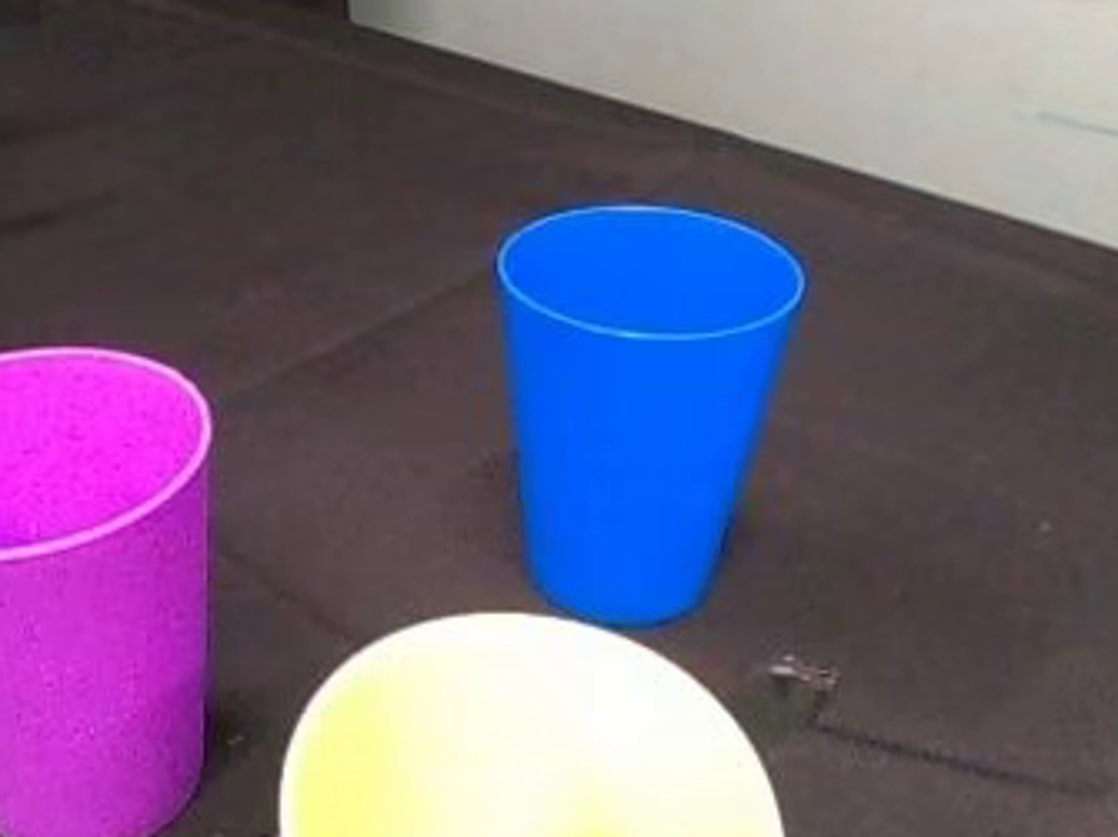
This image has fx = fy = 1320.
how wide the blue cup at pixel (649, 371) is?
52 mm
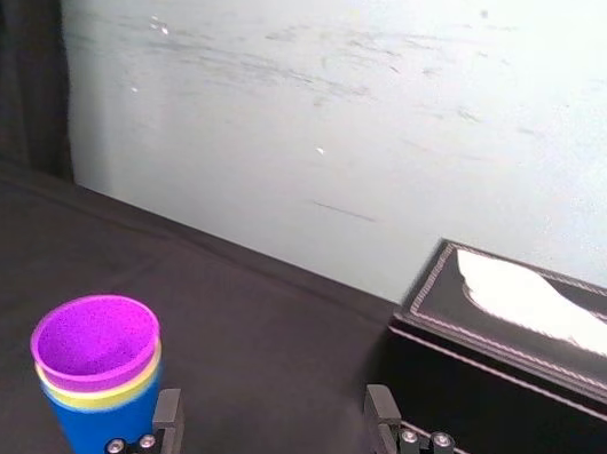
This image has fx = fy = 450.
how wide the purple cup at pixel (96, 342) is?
63 mm
